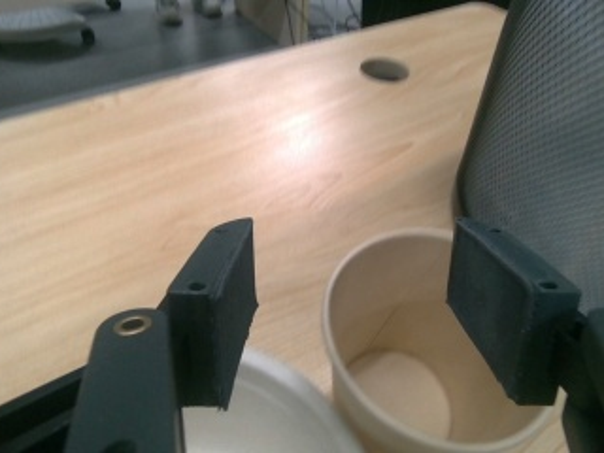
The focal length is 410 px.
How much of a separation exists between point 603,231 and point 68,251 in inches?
11.05

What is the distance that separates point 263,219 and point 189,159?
0.083 metres

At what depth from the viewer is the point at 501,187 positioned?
225mm

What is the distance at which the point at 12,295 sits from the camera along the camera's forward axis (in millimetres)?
224

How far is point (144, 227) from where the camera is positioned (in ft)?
0.854

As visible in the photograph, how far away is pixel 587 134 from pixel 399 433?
5.77 inches

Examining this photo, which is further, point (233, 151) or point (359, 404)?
point (233, 151)

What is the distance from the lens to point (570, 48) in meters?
0.164

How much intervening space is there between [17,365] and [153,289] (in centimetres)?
7.0

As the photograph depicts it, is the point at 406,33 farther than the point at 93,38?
No

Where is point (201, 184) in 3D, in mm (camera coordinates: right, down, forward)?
(-71, -30, 289)

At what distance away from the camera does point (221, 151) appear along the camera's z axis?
314 millimetres

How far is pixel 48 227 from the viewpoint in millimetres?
257

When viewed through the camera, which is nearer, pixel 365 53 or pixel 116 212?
pixel 116 212

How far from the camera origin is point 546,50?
0.176 m

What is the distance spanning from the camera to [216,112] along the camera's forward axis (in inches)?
13.71

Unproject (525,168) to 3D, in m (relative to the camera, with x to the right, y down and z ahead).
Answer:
(0.114, -0.029, 0.204)
